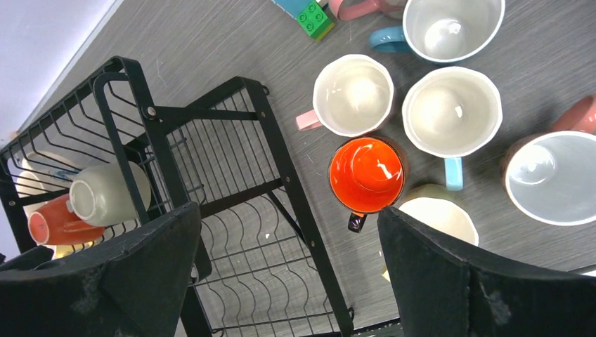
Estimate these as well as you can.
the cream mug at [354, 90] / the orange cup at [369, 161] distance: 9.3 cm
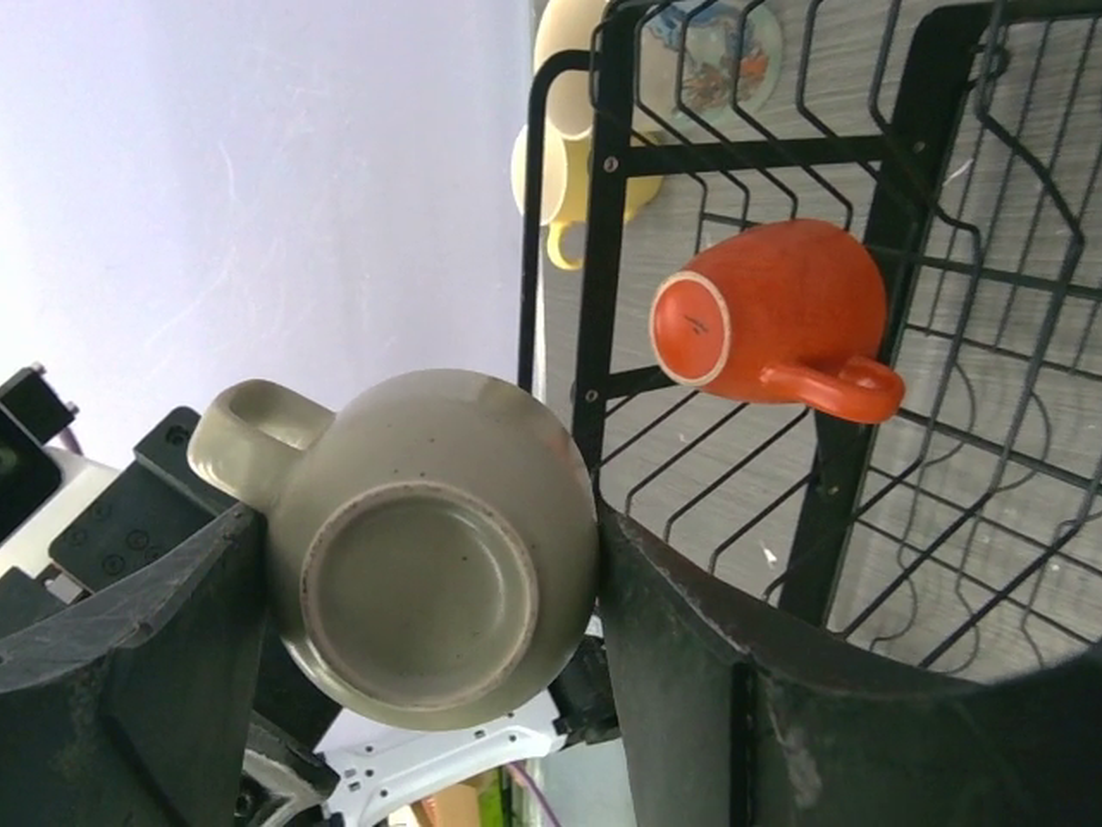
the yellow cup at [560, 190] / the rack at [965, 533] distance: 34.2 cm
